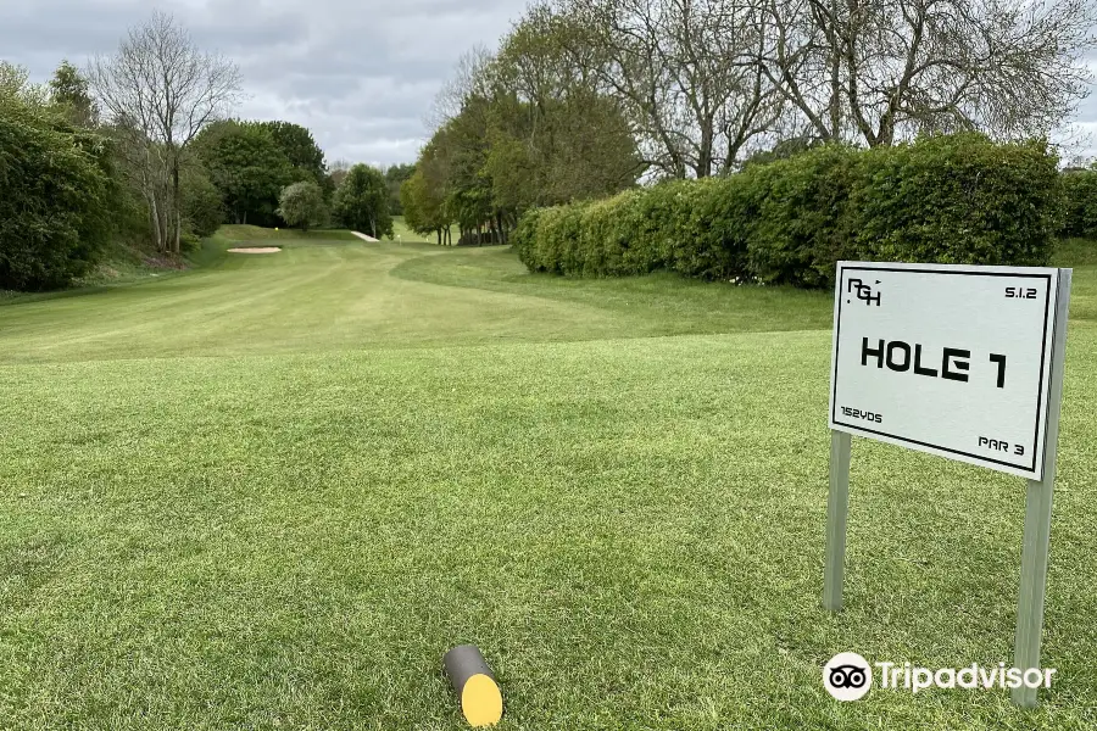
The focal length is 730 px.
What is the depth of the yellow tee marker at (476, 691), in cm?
191.6
